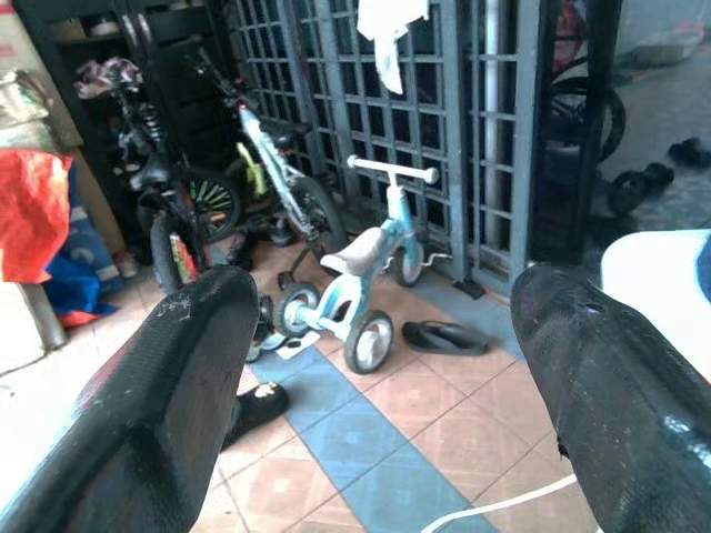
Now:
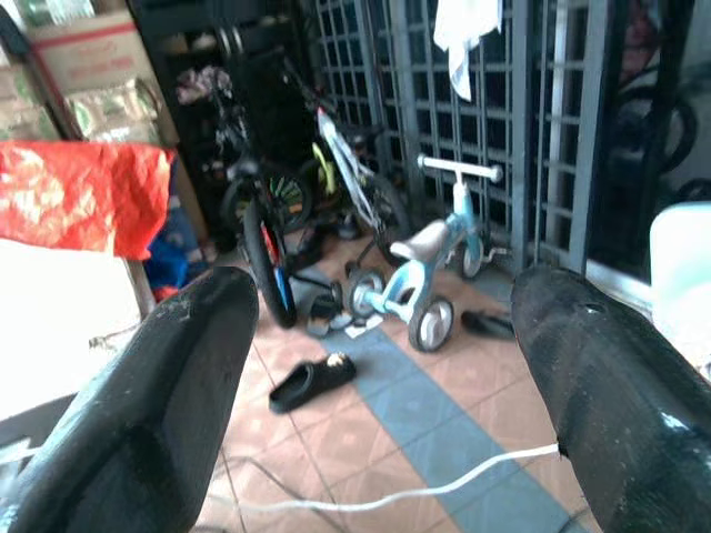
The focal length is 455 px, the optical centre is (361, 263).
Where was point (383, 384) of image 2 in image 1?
[320, 413]
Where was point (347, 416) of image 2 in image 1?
[279, 457]
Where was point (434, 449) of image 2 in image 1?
[376, 487]
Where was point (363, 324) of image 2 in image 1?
[298, 343]
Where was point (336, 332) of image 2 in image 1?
[268, 354]
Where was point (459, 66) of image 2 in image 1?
[387, 57]
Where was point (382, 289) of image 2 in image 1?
[316, 304]
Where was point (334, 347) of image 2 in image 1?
[266, 372]
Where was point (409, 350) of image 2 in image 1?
[347, 372]
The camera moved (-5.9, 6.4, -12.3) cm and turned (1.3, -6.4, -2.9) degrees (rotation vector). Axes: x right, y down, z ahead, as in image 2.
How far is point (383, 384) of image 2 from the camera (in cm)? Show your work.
Match in image 1: (320, 413)
Lens distortion: small
Without the rotation = (320, 413) rotated by (-1.3, 6.4, 2.9) degrees = (363, 423)
Shift in y = 423 − 384 = 39 px
Pixels from centre = 423 − 263 = 160 px
Depth = (focal length × move down − pixels from centre × move ahead) / shift = (455 × 6.4 − 160 × (-12.3)) / 39 = (2912 − (-1968)) / 39 = 4880 / 39 = 125.1 cm
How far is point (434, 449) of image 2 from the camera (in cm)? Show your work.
Match in image 1: (376, 487)
Lens distortion: small
Without the rotation = (376, 487) rotated by (-1.3, 6.4, 2.9) degrees = (416, 504)
Shift in y = 504 − 449 = 55 px
Pixels from centre = 504 − 263 = 241 px
Depth = (focal length × move down − pixels from centre × move ahead) / shift = (455 × 6.4 − 241 × (-12.3)) / 55 = (2912 − (-2964.3)) / 55 = 5876.3 / 55 = 106.8 cm
